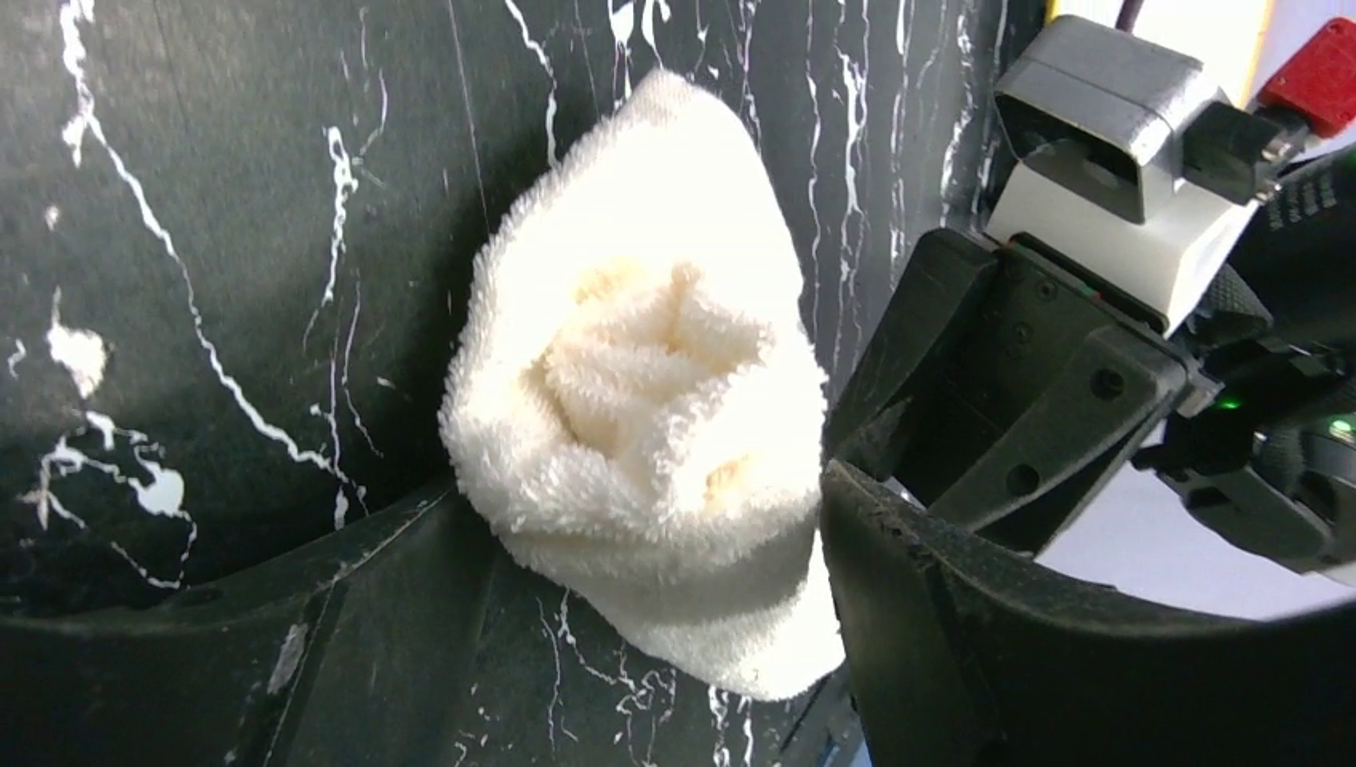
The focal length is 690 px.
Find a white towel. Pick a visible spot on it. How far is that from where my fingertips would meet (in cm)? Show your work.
Where the fingertips would meet: at (656, 477), depth ≈ 14.9 cm
White towel: at (634, 414), depth ≈ 12.0 cm
Ahead = object depth - fingertip depth = 12.0 - 14.9 = -2.9 cm
Right of the fingertips ≈ -0.3 cm
Down from the fingertips ≈ -1.4 cm
Distance = sqrt(ahead^2 + right^2 + down^2) = sqrt((-2.9)^2 + (-0.3)^2 + (-1.4)^2) = 3.2 cm
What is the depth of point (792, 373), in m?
0.120
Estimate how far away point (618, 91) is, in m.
0.160
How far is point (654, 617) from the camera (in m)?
0.141
